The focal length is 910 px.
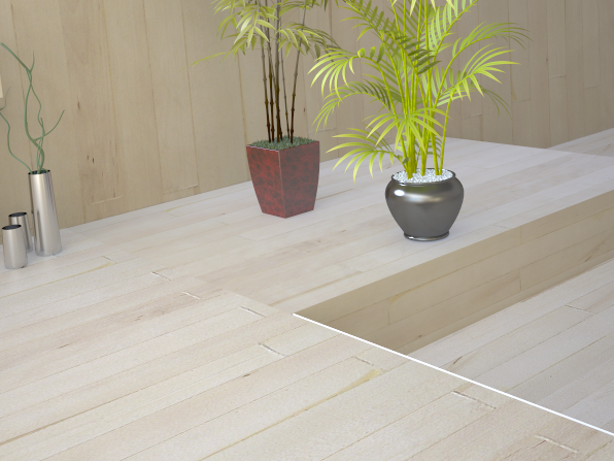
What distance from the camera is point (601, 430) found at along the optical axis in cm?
183

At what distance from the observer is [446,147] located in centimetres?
442

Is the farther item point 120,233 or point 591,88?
point 591,88

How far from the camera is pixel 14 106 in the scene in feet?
10.7

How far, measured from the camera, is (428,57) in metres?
2.75

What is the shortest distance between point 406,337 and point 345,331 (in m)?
0.26

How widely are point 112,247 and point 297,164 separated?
2.39ft

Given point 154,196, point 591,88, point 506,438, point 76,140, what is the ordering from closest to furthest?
1. point 506,438
2. point 76,140
3. point 154,196
4. point 591,88

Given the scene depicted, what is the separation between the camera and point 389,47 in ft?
9.81

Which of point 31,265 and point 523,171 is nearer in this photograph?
point 31,265

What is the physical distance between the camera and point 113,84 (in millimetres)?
3522

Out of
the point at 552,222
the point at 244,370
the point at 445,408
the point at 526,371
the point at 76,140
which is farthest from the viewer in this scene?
the point at 76,140

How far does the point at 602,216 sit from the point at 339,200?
99cm

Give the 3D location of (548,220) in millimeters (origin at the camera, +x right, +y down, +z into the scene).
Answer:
(842, -39, 3230)

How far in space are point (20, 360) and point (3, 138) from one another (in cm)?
121

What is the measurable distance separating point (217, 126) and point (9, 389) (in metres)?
1.92

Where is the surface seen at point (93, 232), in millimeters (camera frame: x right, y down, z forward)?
(-799, 7, 3416)

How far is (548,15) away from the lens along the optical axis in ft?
17.4

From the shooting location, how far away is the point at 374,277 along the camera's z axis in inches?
107

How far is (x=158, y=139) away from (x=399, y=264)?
1.33 meters

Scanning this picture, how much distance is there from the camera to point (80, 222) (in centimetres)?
354

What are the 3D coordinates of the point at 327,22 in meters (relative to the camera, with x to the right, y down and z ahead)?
(0.10, -0.97, 4.19)

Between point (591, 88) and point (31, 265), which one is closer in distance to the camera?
point (31, 265)
